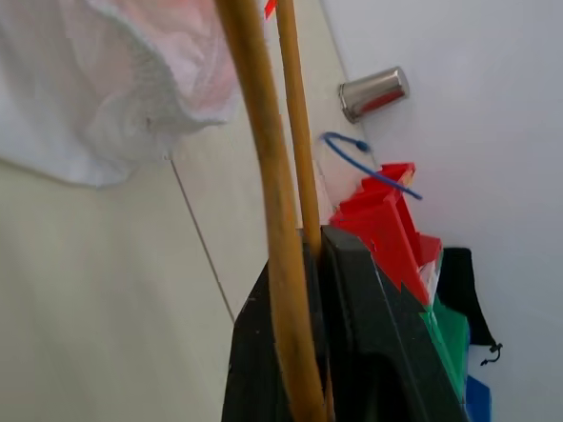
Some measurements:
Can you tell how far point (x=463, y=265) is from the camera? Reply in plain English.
The range from the camera to point (x=463, y=265) is 22 inches.

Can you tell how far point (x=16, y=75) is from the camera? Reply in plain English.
The range from the camera to point (x=16, y=75) is 7 inches.

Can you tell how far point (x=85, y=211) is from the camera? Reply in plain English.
The range from the camera to point (x=85, y=211) is 7 inches.

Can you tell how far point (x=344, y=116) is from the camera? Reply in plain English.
The range from the camera to point (x=344, y=116) is 22 inches.

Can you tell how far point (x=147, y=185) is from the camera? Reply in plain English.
The range from the camera to point (x=147, y=185) is 9 inches.

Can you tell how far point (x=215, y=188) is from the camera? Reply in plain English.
The range from the camera to point (x=215, y=188) is 11 inches.

